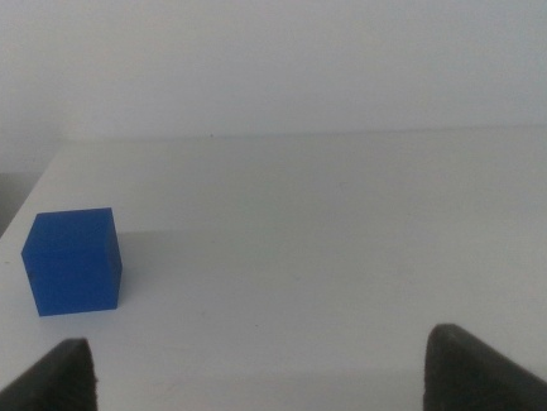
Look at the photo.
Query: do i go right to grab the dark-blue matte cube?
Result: no
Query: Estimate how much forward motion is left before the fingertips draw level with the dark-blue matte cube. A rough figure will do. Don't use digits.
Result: twenty-three centimetres
